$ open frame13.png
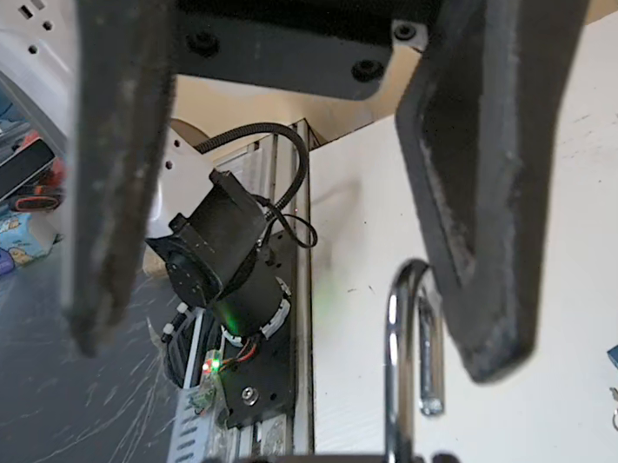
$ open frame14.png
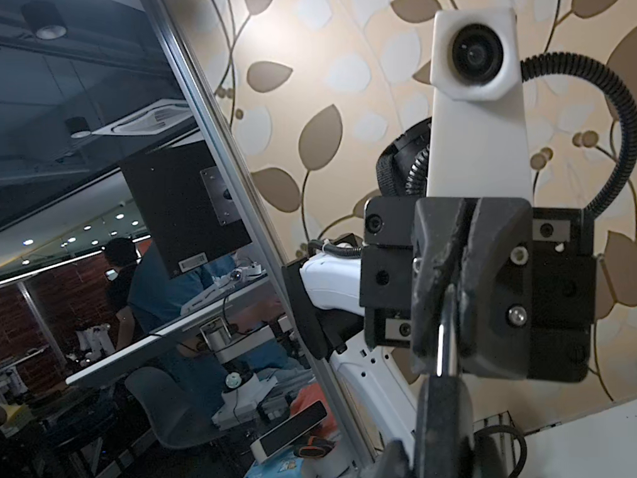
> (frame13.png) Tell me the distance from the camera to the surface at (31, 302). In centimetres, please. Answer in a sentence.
That's 80.2 centimeters.
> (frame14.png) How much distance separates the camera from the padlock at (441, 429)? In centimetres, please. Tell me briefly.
Somewhere near 8.2 centimeters.
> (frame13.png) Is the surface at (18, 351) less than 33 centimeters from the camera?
No
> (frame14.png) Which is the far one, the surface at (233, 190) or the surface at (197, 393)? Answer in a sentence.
The more distant is the surface at (197, 393).
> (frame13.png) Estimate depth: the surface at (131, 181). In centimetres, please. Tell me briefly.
7.7 centimeters or so.
